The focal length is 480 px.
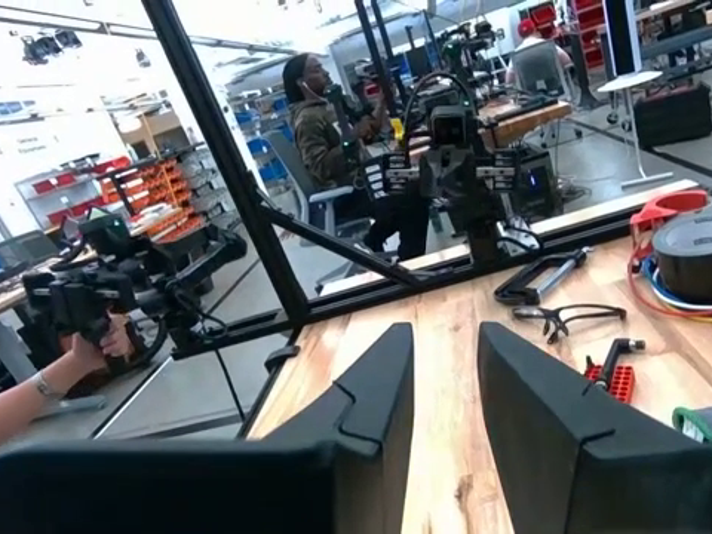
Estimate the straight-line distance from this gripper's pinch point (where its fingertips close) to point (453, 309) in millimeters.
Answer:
649

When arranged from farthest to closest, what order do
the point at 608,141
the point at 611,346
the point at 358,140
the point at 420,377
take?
the point at 608,141 > the point at 358,140 > the point at 420,377 > the point at 611,346

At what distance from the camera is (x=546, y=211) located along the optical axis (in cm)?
274.0

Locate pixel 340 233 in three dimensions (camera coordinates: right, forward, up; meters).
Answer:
(-0.082, 2.800, 0.193)

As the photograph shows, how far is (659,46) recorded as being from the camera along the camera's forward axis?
4072 millimetres

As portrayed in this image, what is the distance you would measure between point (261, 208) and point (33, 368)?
2.885 m

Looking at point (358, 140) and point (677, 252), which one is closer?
point (677, 252)

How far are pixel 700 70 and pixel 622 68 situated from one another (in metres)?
1.673

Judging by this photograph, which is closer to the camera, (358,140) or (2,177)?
(358,140)

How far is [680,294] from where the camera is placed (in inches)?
20.66

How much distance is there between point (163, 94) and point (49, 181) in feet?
4.756

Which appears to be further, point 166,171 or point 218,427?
point 166,171

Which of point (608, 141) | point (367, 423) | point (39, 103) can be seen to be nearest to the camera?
point (367, 423)

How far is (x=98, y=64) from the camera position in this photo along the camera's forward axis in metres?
4.988

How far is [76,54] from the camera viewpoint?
190.94 inches

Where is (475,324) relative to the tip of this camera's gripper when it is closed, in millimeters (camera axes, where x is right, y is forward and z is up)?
(151, 570, -64)

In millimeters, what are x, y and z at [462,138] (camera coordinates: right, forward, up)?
(143, 634, 172)

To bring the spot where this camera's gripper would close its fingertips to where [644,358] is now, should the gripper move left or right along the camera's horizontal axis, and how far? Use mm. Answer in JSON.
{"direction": "right", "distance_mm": 283}

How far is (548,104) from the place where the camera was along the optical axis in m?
2.138

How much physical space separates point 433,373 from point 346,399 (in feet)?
1.832

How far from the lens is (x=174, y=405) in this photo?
8.657ft

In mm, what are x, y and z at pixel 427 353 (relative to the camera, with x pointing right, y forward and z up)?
(99, 652, -118)

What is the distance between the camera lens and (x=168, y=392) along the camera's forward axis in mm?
2799

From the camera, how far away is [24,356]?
9.806 feet

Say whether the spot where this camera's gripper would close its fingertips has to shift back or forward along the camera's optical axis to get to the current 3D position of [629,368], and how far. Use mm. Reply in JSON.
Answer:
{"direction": "forward", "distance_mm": 350}

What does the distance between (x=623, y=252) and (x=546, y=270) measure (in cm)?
11.7

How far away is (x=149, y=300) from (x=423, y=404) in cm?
56.8
